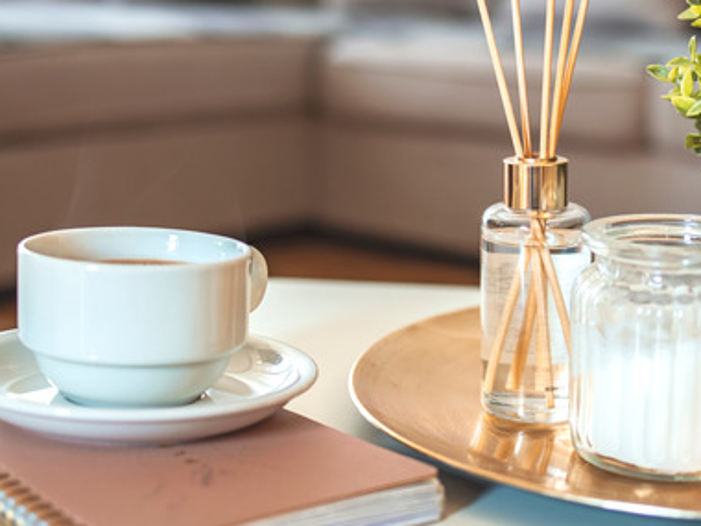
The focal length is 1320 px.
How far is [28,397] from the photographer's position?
2.27 ft

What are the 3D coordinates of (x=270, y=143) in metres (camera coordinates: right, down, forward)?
(-0.16, -0.23, 2.58)

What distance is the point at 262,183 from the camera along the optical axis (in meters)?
2.59

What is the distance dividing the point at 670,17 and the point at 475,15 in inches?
25.5

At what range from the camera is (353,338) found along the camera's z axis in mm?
959

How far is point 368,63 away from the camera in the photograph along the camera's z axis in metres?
2.48

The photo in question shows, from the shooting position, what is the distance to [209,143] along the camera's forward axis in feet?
8.10

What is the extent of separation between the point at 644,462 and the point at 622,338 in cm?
6

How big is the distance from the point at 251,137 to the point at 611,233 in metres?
1.95

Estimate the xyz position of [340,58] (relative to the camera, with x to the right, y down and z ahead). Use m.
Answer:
(-0.02, -0.40, 2.55)

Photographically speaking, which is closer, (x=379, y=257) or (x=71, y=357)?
(x=71, y=357)

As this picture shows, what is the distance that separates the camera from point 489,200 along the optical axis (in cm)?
232

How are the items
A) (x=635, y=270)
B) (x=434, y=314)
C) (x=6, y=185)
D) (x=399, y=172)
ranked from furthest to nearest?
(x=399, y=172), (x=6, y=185), (x=434, y=314), (x=635, y=270)

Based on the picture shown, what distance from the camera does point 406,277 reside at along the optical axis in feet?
7.78

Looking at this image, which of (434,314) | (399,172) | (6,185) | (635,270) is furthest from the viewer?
(399,172)

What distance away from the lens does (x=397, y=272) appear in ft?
7.93

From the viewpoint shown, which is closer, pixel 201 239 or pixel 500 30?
pixel 201 239

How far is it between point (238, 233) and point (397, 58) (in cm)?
45

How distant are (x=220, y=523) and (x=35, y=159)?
1685 millimetres

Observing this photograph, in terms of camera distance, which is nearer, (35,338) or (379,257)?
(35,338)

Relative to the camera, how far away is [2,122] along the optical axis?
208 centimetres

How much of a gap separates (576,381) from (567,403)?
3.3 inches

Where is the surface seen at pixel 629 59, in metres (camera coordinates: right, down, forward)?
(0.46, -0.34, 2.15)
